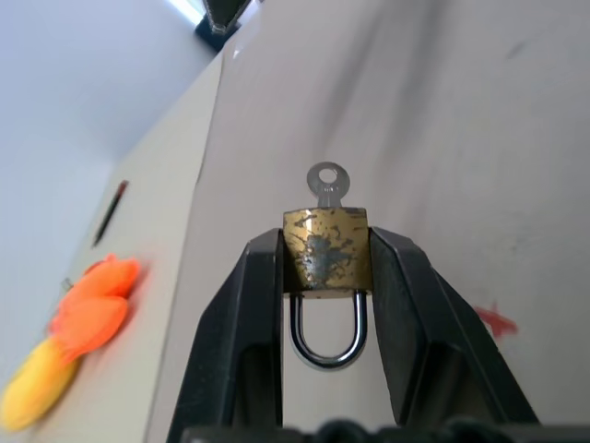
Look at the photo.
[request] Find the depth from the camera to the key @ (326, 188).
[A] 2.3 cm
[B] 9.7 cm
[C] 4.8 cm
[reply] [B] 9.7 cm
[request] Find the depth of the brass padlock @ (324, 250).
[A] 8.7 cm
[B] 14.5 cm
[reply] [A] 8.7 cm
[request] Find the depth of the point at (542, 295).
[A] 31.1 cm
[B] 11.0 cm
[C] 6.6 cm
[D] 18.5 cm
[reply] [B] 11.0 cm
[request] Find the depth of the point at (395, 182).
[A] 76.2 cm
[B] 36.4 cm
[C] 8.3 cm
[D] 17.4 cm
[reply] [D] 17.4 cm
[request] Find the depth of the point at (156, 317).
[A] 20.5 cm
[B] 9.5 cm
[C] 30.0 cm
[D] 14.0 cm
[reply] [C] 30.0 cm
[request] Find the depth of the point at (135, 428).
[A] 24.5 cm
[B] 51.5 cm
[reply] [A] 24.5 cm
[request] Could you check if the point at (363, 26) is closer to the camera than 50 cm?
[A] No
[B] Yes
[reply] [B] Yes
